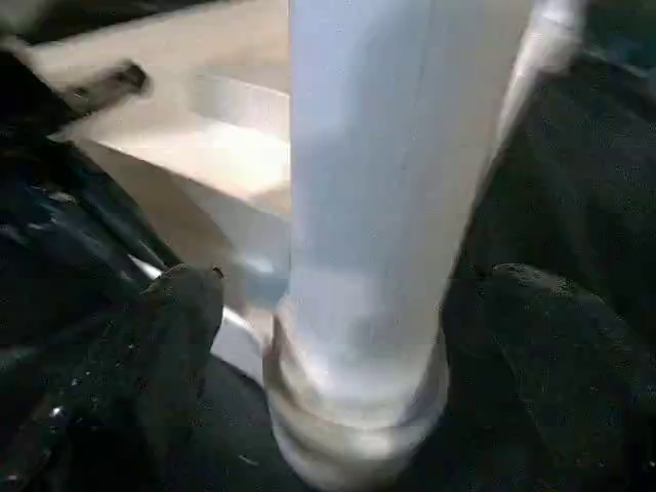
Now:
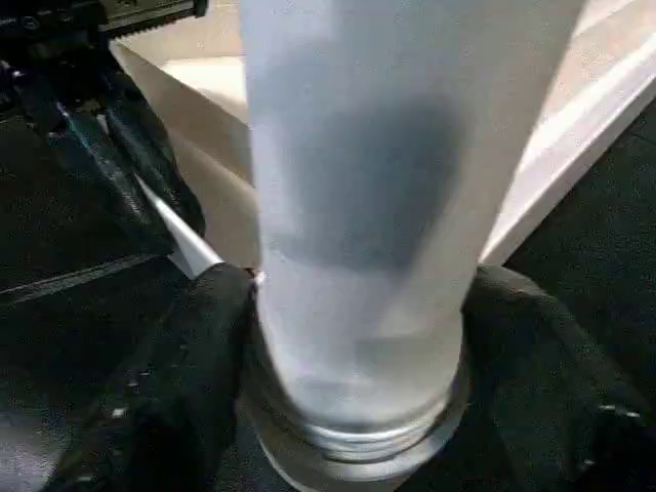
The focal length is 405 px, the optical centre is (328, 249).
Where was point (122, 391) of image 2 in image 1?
on the gripper
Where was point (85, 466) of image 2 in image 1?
on the gripper
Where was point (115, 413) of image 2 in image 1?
on the gripper
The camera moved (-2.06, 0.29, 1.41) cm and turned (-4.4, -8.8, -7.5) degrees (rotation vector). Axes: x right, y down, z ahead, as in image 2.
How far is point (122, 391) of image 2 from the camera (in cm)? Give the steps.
In image 1: it moves with the camera, so can't triangulate
Estimated depth: about 5.5 cm
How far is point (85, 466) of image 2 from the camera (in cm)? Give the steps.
In image 1: it moves with the camera, so can't triangulate
Estimated depth: about 4.8 cm
